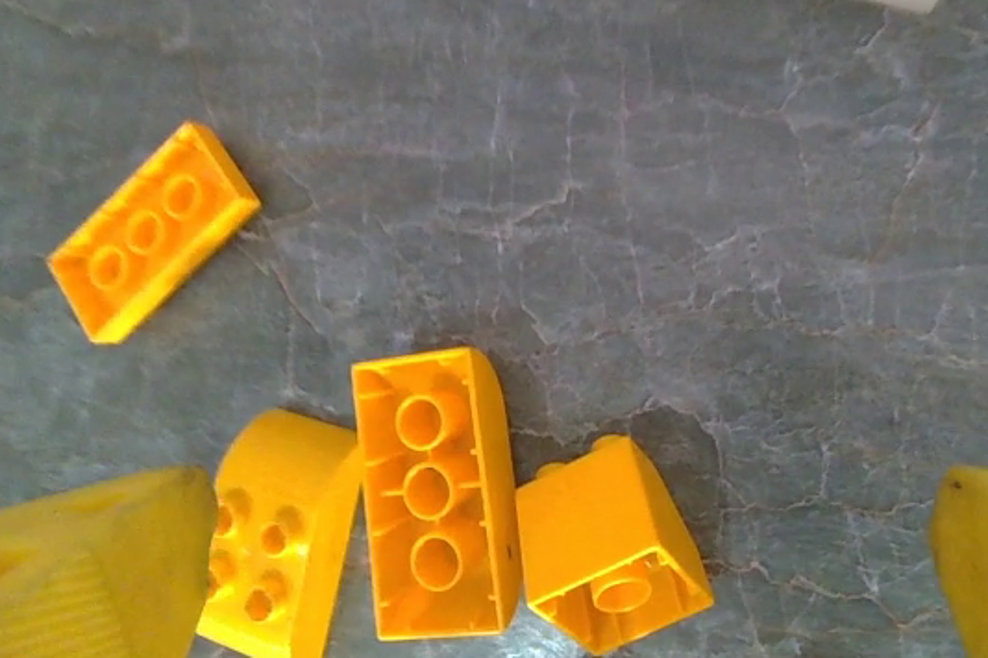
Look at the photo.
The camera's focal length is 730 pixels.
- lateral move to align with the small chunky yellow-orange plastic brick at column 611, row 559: right by 8 mm
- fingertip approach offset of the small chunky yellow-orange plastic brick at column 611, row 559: 35 mm
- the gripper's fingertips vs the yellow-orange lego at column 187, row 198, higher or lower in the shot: lower
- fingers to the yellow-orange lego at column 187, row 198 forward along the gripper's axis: 124 mm
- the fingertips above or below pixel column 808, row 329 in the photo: below
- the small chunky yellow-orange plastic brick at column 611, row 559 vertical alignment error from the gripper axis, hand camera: down by 53 mm
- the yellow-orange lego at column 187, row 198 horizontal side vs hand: left
